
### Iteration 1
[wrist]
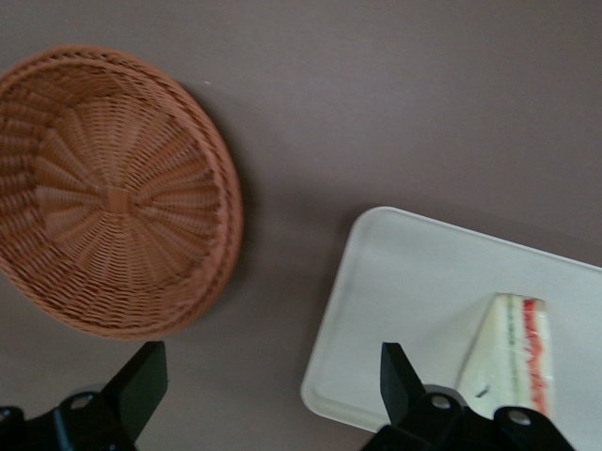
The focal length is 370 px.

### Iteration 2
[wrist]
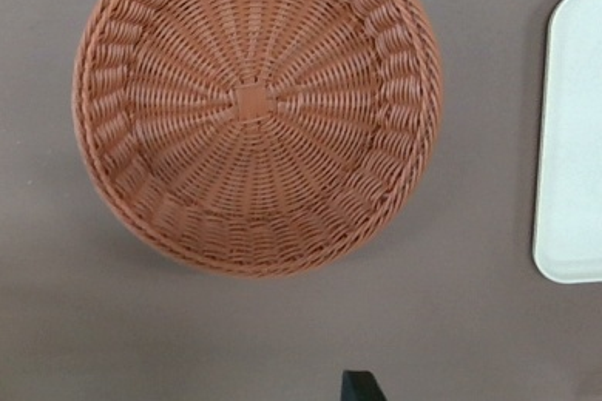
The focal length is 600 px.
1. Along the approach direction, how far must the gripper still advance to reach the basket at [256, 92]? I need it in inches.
about 14.5in
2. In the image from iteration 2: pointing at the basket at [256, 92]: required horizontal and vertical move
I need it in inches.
right 2.0in; up 3.0in
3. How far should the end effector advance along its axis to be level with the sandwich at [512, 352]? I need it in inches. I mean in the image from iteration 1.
about 6.7in
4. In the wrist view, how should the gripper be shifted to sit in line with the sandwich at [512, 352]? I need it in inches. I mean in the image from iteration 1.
right 8.4in; down 3.7in
